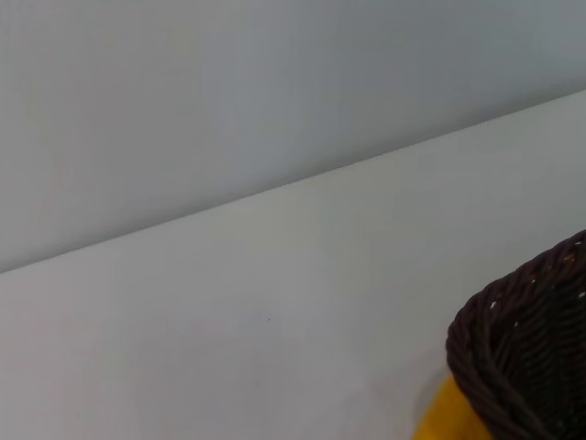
closer: the point at (341, 34) or the point at (557, 269)	the point at (557, 269)
the point at (390, 221) camera depth	47.6 cm
z offset the point at (470, 277) from the point at (486, 301)	17.3 cm
